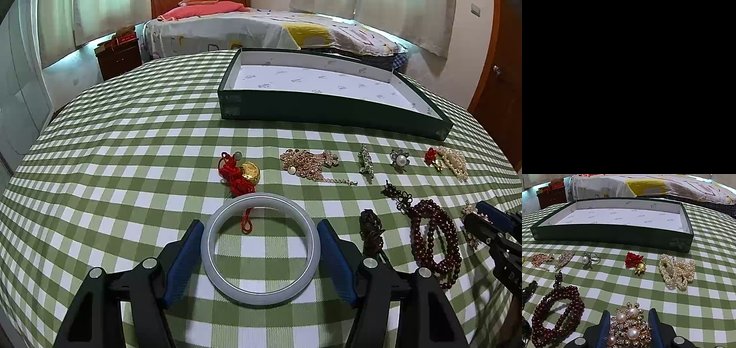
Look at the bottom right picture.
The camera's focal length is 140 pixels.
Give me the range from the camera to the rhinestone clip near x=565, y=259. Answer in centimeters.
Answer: 20.6 cm
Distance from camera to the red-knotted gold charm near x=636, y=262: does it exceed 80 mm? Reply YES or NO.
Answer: YES
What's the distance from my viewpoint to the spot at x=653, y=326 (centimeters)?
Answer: 9.0 cm
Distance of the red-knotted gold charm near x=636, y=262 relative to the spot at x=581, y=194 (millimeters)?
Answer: 1488 mm
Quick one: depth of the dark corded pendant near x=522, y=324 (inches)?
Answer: 4.1 in
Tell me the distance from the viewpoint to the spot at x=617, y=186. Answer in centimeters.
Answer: 63.5 cm
